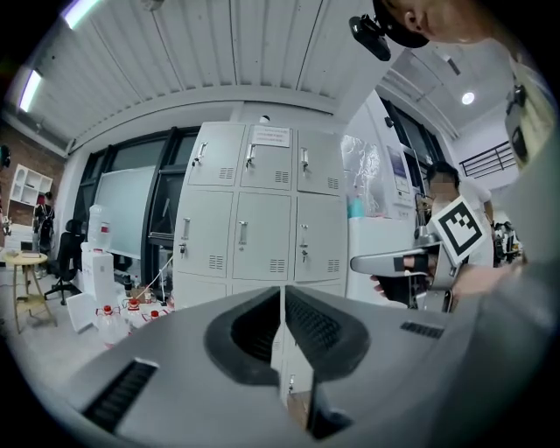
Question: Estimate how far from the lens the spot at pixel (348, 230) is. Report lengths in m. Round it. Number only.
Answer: 0.70

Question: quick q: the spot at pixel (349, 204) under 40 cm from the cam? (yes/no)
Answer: no

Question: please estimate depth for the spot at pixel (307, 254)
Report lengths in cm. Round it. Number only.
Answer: 64

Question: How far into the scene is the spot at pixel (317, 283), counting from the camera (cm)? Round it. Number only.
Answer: 63

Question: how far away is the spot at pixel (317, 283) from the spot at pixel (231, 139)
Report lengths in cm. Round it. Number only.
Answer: 93

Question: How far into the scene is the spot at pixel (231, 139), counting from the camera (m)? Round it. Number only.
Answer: 0.67

